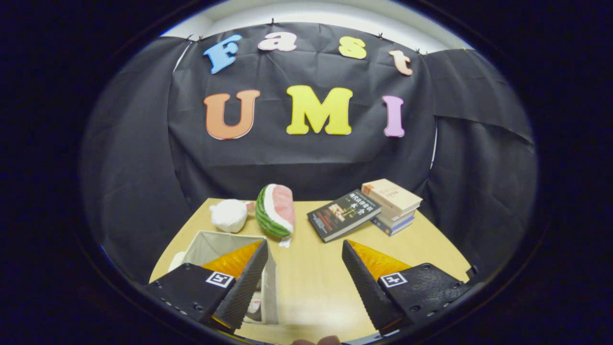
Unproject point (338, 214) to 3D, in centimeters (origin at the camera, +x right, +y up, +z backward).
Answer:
(10.7, -17.8, -58.0)

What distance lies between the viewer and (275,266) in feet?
1.267

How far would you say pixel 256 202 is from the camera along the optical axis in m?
0.553

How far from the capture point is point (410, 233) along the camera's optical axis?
50.5 cm

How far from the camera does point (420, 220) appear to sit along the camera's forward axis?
58.2 cm

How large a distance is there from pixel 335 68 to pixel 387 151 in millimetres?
670

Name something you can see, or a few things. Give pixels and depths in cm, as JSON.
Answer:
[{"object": "open grey fabric storage box", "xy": [225, 247], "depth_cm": 34.1}, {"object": "beige-covered volume", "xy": [393, 205], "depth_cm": 53.9}, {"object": "dark-covered book", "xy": [343, 214], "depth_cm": 57.1}, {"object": "white plush toy", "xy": [229, 215], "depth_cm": 49.2}, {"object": "pale wooden table", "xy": [311, 282], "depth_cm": 33.6}]

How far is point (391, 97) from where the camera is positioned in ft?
2.486

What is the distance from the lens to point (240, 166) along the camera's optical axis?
30.83 inches

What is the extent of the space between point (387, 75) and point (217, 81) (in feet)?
3.477

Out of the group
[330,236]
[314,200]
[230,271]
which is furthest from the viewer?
[314,200]

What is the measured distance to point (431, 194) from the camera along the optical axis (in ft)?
2.982

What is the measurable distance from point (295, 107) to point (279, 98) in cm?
10.3

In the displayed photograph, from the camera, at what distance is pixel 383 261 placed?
9.4 centimetres

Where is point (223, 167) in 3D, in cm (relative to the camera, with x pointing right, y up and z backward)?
(-49.4, 5.0, -77.2)

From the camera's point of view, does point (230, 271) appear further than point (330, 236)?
No

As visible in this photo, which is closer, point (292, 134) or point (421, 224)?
point (421, 224)

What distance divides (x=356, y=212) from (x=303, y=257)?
0.912 feet
